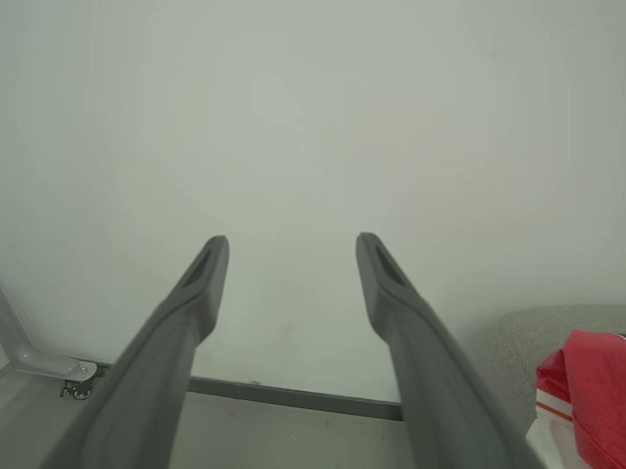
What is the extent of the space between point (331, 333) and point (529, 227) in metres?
0.314

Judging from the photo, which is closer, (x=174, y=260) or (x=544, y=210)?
(x=544, y=210)

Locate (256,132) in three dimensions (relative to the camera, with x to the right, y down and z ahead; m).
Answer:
(-0.070, -0.130, 0.403)

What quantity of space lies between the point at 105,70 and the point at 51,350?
64.6 cm

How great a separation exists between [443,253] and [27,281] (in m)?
0.760

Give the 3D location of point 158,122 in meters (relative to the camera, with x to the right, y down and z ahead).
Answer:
(-0.206, -0.152, 0.412)

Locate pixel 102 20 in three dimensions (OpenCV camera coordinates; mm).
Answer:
(-256, -263, 360)

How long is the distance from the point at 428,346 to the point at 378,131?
0.349 meters

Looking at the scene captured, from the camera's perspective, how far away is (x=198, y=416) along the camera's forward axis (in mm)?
621

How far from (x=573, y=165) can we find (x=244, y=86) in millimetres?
377

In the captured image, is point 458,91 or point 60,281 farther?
point 60,281

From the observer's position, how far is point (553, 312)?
1.286 feet

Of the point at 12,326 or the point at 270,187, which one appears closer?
the point at 270,187

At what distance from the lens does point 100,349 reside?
65.0 centimetres

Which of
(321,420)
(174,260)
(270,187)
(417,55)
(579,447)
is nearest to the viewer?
(579,447)

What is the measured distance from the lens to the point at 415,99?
14.33 inches

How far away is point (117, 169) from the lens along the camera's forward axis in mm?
451

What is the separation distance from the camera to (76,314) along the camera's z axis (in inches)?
24.03

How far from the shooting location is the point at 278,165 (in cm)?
42.0

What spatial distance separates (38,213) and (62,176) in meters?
0.106

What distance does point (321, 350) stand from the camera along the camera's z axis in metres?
0.567

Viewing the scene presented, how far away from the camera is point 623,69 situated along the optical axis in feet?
1.073

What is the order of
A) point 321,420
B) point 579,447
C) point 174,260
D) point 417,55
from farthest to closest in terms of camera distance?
point 321,420 → point 174,260 → point 417,55 → point 579,447
